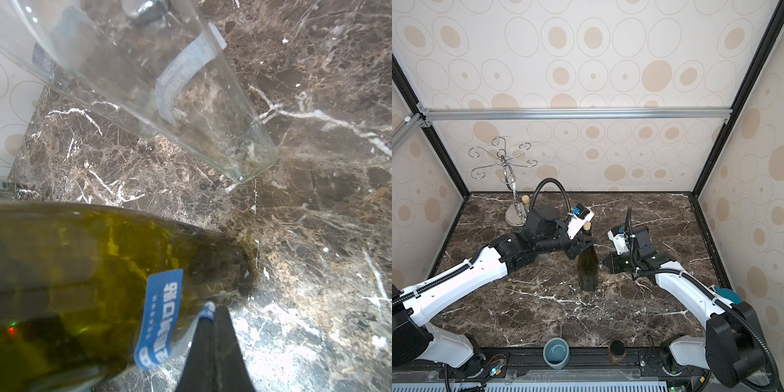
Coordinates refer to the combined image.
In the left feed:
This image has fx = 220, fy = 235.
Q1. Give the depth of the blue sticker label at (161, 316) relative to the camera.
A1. 98 millimeters

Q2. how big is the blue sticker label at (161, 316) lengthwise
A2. 45 millimeters

